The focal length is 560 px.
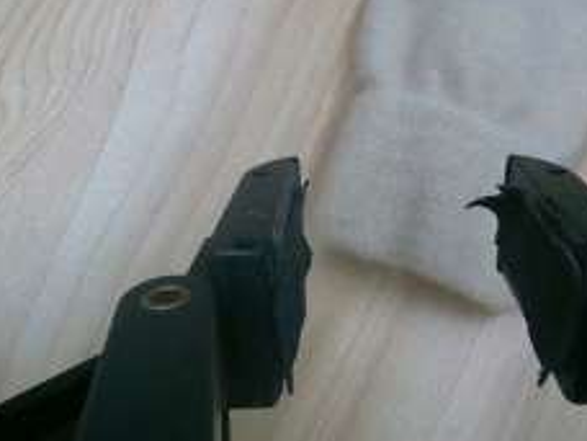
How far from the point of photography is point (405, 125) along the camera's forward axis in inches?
6.62

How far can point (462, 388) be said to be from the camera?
17.0cm

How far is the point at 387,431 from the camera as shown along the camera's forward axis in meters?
0.17

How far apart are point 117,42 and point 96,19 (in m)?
0.01

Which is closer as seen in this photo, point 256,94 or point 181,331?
point 181,331

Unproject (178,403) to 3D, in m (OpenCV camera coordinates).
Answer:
(-0.012, 0.019, 0.060)

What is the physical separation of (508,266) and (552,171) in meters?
0.02

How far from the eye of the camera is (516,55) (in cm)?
17.3

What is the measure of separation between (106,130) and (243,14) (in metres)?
0.06

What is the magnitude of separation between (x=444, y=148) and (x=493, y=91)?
26 millimetres

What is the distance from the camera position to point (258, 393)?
0.09m

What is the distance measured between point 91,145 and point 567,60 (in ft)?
0.53

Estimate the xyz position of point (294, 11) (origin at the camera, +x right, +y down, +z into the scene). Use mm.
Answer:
(1, -76, 204)

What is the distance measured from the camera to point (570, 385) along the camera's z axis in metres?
0.08

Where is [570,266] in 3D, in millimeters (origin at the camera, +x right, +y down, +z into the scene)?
(41, 7, 78)

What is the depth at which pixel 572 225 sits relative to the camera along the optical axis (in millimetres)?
80

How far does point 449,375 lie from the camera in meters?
0.17

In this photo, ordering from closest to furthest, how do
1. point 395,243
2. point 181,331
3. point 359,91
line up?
point 181,331 → point 395,243 → point 359,91

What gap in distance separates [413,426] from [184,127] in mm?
120

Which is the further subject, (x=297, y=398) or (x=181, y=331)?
(x=297, y=398)

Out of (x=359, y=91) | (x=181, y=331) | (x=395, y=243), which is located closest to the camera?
(x=181, y=331)

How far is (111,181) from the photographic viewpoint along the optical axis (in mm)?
184

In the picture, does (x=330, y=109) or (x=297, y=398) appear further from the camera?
(x=330, y=109)
